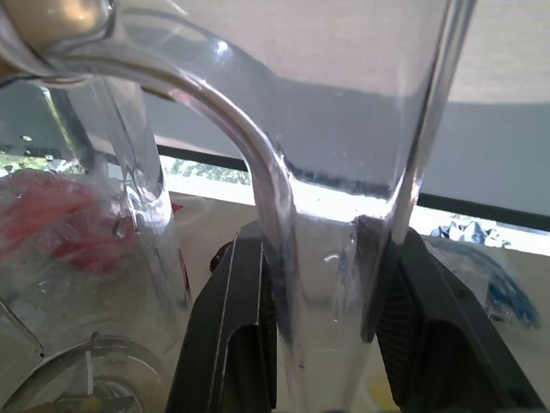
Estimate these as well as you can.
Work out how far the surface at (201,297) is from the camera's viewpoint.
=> That's 6.3 cm.
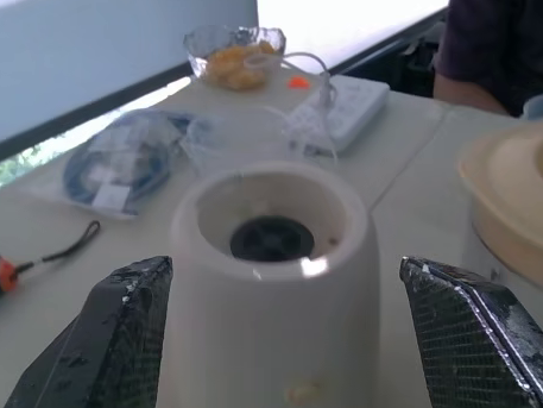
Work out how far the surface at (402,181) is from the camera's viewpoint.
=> That's 52.5 cm.
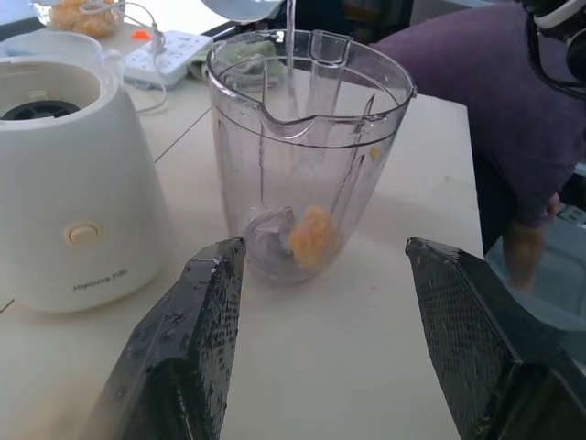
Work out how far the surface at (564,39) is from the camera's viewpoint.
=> That's 33.8 cm.
